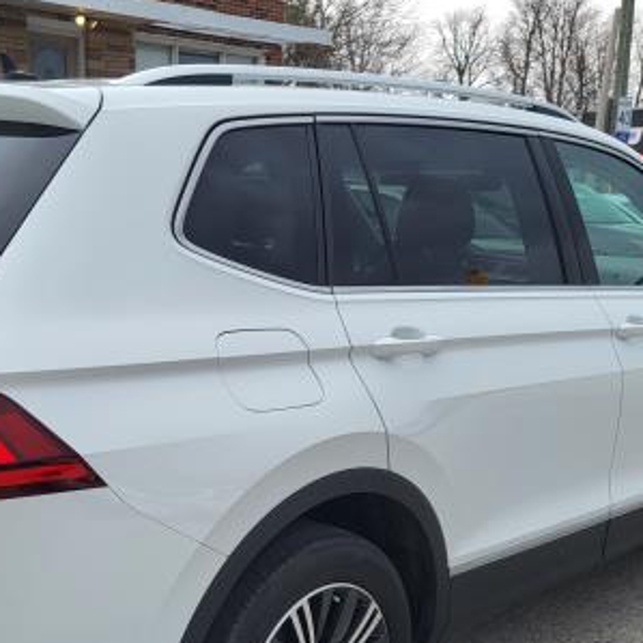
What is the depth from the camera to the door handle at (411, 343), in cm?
215.7
